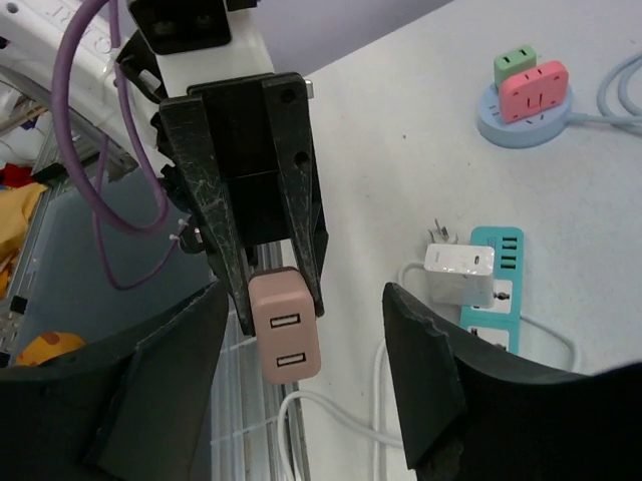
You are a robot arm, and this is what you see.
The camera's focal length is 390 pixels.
**Question:** What's the end-to-end length of the pinkish-brown USB adapter at (282,301)?
[A] 0.032 meters
[B] 0.051 meters
[C] 0.021 meters
**Answer:** B

**Question:** What gripper opening do I need for the pinkish-brown USB adapter at (282,301)?
[A] 0.110 meters
[B] 0.025 meters
[C] 0.067 meters
[D] 0.041 meters
**Answer:** B

**Question:** Could you estimate how far the pink USB charger plug at (534,90) is from the camera?
[A] 0.251 meters
[B] 0.409 meters
**Answer:** B

**Question:** Distance of the pinkish-brown USB adapter at (282,301) from the lens?
[A] 0.091 meters
[B] 0.162 meters
[C] 0.051 meters
[D] 0.287 meters
**Answer:** B

**Question:** How wide is the white charger at (459,270) from the gripper's point of view?
[A] 0.080 meters
[B] 0.192 meters
[C] 0.052 meters
[D] 0.124 meters
**Answer:** C

